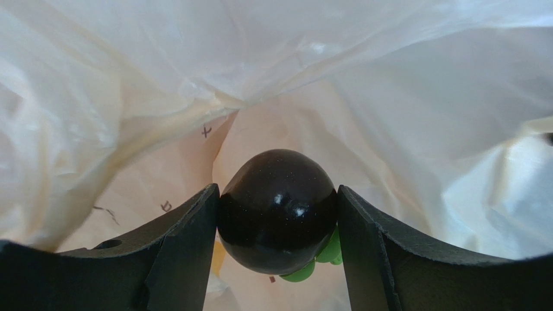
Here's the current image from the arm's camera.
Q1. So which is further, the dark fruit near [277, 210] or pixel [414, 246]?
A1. dark fruit near [277, 210]

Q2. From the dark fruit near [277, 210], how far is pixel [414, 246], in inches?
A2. 2.5

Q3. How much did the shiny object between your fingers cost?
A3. I can't tell its price from the photo.

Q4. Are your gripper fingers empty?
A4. No, there is a dark, rounded object between your gripper fingers.

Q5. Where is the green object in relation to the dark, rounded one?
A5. The green object is just below the dark, rounded one, partly hidden behind it.

